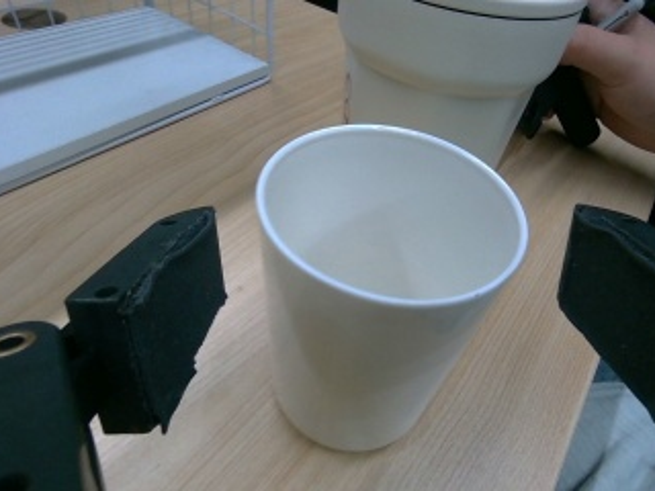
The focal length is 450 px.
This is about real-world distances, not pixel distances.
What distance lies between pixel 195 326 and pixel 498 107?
0.142 meters

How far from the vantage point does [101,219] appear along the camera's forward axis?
9.70 inches

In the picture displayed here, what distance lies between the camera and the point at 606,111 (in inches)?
11.32

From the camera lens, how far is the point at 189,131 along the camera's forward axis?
1.022 ft

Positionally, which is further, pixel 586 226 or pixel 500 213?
pixel 500 213

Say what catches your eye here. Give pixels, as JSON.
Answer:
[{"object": "cup", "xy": [389, 297]}]

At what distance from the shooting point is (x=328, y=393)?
13.6 cm

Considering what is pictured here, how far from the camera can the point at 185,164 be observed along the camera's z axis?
0.286 meters

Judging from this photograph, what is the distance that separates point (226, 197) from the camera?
269 mm

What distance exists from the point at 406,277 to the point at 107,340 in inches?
4.42

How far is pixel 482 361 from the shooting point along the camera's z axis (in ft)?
0.662

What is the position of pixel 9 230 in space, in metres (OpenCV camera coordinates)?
(-0.160, -0.008, 0.237)

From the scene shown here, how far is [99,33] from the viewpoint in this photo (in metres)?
0.368

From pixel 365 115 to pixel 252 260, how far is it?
9.6 centimetres

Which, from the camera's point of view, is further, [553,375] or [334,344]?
[553,375]

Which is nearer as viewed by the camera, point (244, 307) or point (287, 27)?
point (244, 307)

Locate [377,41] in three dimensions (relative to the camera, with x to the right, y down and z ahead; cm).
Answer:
(1.8, -7.4, 16.0)

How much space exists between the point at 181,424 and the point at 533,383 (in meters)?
0.151
